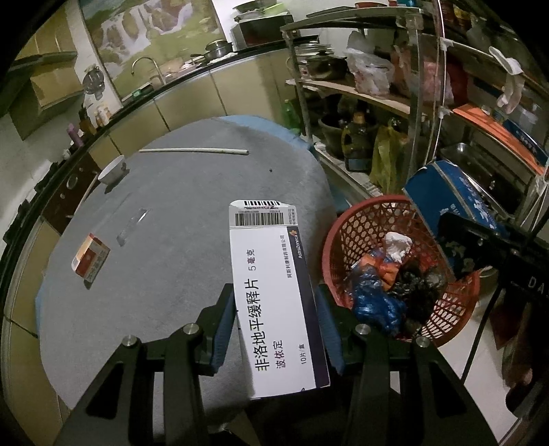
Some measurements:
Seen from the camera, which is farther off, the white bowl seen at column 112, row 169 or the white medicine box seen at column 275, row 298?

the white bowl

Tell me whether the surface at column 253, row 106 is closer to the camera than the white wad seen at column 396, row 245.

no

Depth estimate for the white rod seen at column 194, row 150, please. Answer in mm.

approx. 460 millimeters

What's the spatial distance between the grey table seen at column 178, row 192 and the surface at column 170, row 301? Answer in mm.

approx. 219 millimeters

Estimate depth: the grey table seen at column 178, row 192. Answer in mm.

approx. 364 millimeters

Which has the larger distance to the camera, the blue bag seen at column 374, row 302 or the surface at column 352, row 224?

the surface at column 352, row 224

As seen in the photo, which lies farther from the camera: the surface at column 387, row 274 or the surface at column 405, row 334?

the surface at column 387, row 274

